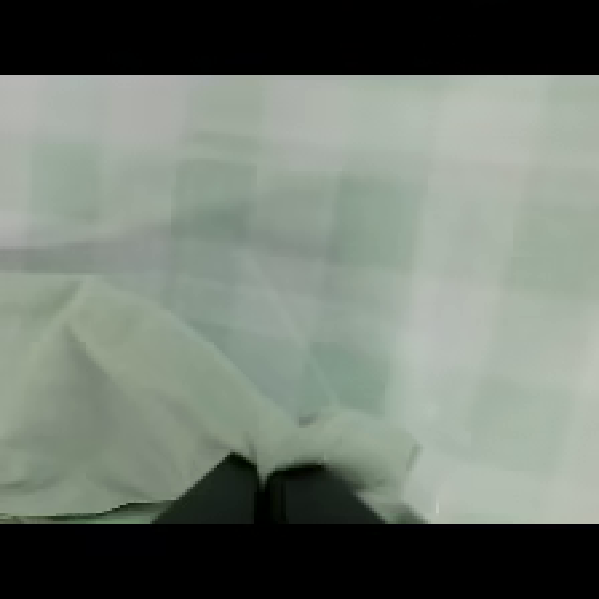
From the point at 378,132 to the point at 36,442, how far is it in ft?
0.700

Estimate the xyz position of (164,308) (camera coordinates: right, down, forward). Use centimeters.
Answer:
(-4.7, -1.3, 30.1)

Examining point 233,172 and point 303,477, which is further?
point 233,172

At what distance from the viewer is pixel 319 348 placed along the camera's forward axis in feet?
0.941

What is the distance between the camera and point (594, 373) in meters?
0.259

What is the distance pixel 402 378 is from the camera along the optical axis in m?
0.279

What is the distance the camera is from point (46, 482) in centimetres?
29.7

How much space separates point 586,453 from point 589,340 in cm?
4.9

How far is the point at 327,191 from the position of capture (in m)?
0.277

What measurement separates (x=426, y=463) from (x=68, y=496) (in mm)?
171

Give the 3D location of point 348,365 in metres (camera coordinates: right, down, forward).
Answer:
(0.041, 0.014, 0.284)

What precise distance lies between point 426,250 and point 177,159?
124mm

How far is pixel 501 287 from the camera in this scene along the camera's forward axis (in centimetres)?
26.4

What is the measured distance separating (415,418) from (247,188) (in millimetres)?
132

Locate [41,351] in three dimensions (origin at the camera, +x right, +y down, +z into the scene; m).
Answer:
(-0.103, 0.008, 0.289)

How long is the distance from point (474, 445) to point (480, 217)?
0.329 ft

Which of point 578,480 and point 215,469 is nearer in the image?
point 215,469

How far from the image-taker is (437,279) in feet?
0.886

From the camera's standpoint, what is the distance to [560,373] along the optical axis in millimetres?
262

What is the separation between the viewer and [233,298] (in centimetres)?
29.4

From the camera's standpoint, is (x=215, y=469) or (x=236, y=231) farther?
(x=236, y=231)
